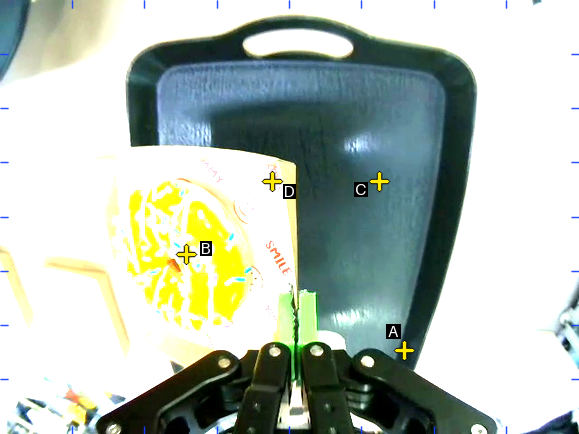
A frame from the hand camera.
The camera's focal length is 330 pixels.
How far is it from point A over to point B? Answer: around 29.2 cm
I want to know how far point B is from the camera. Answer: around 14.2 cm
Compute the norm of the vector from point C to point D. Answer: around 16.1 cm
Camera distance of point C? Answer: around 27.5 cm
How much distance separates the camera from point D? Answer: around 13.8 cm
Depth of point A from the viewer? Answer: around 33.8 cm
